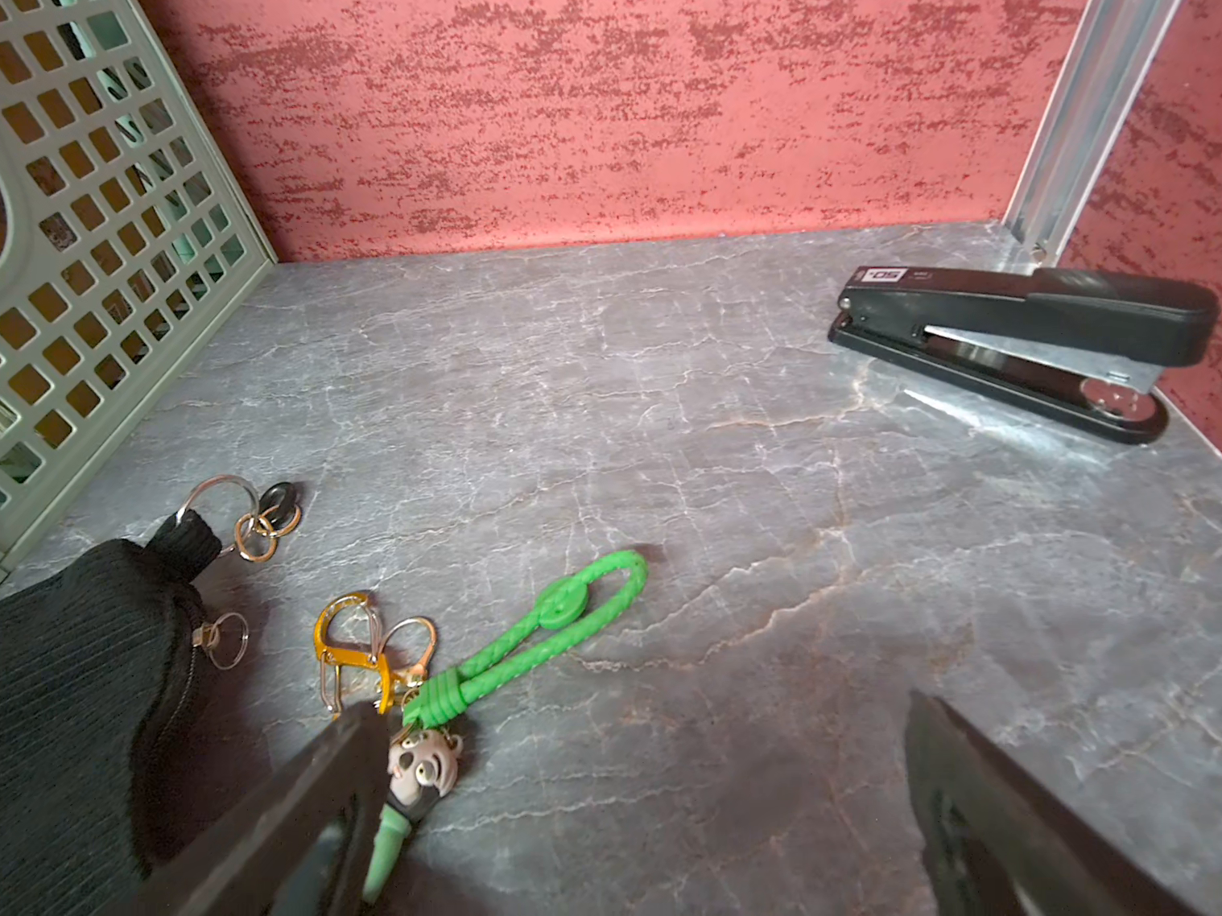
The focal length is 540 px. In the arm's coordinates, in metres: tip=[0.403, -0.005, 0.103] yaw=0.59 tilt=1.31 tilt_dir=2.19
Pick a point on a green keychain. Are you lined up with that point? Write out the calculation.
Green keychain: at (559, 612)
Going straight down, the gripper lands at: (666, 865)
Gap right in the picture ~ -0.037 m
Gap up in the picture ~ 0.069 m
Picture right, in the arm's axes = (cos(yaw), sin(yaw)) = (cos(0.59), sin(0.59)) = (0.831, 0.556)
Picture up, in the arm's axes = (-sin(yaw), cos(yaw)) = (-0.556, 0.831)
Move = gap right * picture right + gap up * picture up = -0.037 * (0.831, 0.556) + 0.069 * (-0.556, 0.831) = (-0.069, 0.037) m
Target = tip + move = (0.403, -0.005) + (-0.069, 0.037) = (0.334, 0.032) m
Length of the move = sqrt((-0.069)**2 + 0.037**2) = 0.078 m
Lined up (within 0.02 m)? 0.078 >= 0.02, so no
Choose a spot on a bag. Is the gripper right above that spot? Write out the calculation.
Bag: at (25, 703)
Going straight down, the gripper lands at: (666, 865)
Gap right in the picture ~ -0.194 m
Gap up in the picture ~ 0.031 m
Picture right, in the arm's axes = (cos(yaw), sin(yaw)) = (cos(0.59), sin(0.59)) = (0.831, 0.556)
Picture up, in the arm's axes = (-sin(yaw), cos(yaw)) = (-0.556, 0.831)
Move = gap right * picture right + gap up * picture up = -0.194 * (0.831, 0.556) + 0.031 * (-0.556, 0.831) = (-0.178, -0.082) m
Target = tip + move = (0.403, -0.005) + (-0.178, -0.082) = (0.225, -0.087) m
Length of the move = sqrt((-0.178)**2 + (-0.082)**2) = 0.196 m
Lined up (within 0.02 m)? 0.196 >= 0.02, so no
